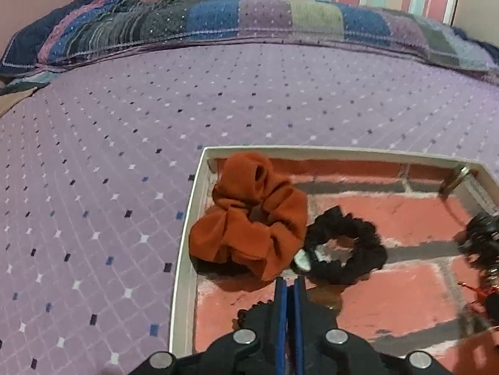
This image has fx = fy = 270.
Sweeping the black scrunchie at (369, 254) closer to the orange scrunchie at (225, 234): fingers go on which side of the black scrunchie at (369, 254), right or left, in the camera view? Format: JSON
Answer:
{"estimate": "right"}
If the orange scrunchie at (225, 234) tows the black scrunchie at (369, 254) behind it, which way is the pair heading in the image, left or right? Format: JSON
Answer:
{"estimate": "left"}
